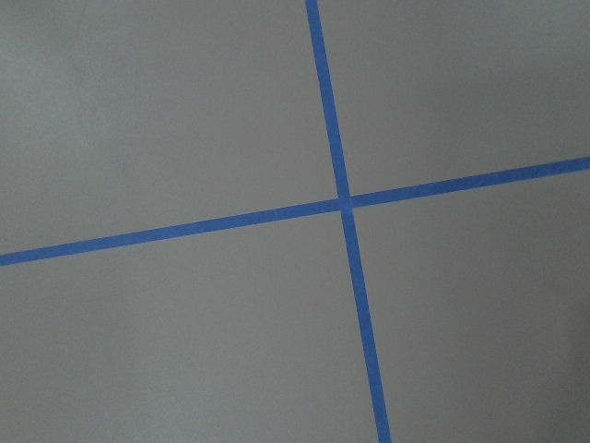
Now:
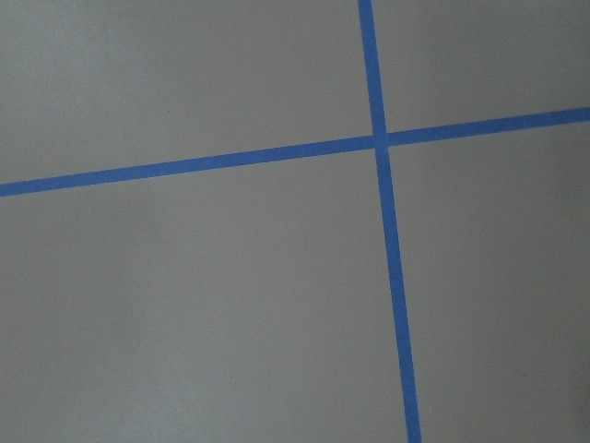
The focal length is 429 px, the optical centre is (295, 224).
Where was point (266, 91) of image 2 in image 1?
[241, 163]
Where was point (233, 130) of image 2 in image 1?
[212, 198]
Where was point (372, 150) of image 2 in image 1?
[338, 212]
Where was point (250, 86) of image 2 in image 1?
[226, 158]
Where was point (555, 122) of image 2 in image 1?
[501, 181]
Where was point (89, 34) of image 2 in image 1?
[81, 117]
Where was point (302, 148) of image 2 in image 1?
[275, 212]
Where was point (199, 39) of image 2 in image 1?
[179, 118]
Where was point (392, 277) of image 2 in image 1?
[362, 327]
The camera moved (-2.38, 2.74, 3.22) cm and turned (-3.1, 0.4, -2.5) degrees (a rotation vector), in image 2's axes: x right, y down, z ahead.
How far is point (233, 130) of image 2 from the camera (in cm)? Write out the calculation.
In image 1: (212, 198)
Lens distortion: small
Corrected for the turn = (212, 198) rotated by (3.1, -0.4, 2.5) degrees = (210, 171)
Disparity in y = 171 - 130 = 41 px
Pixels from centre = 171 - 224 = -53 px
Depth = (focal length * move down - pixels from centre * move ahead) / disparity = (429 * 2.74 - (-53) * 3.22) / 41 = (1175.46 - (-170.66)) / 41 = 1346.12 / 41 = 32.8 cm
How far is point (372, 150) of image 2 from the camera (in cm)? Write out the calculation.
In image 1: (338, 212)
Lens distortion: small
Corrected for the turn = (338, 212) rotated by (3.1, -0.4, 2.5) degrees = (336, 191)
Disparity in y = 191 - 150 = 41 px
Pixels from centre = 191 - 224 = -33 px
Depth = (focal length * move down - pixels from centre * move ahead) / disparity = (429 * 2.74 - (-33) * 3.22) / 41 = (1175.46 - (-106.26)) / 41 = 1281.72 / 41 = 31.3 cm
